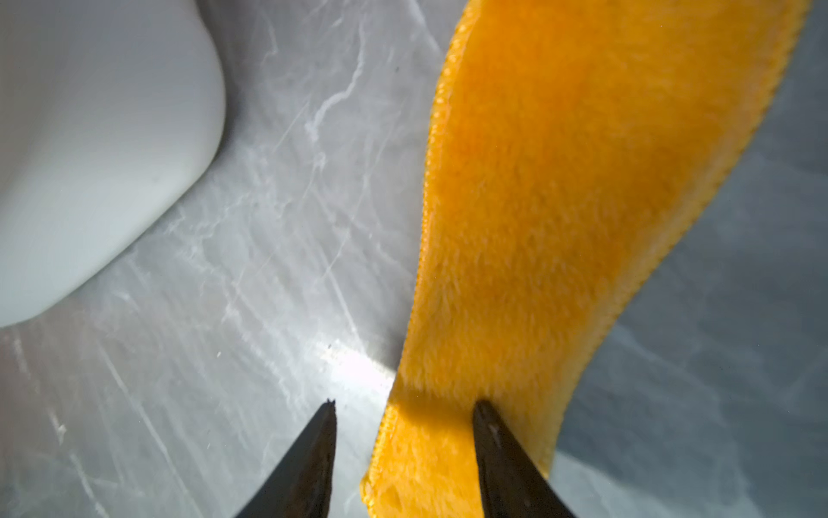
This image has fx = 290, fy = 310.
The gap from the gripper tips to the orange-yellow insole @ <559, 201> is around 7.9cm.
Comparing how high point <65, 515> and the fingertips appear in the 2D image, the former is lower.
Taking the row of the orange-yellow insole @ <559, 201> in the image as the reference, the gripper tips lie below it.
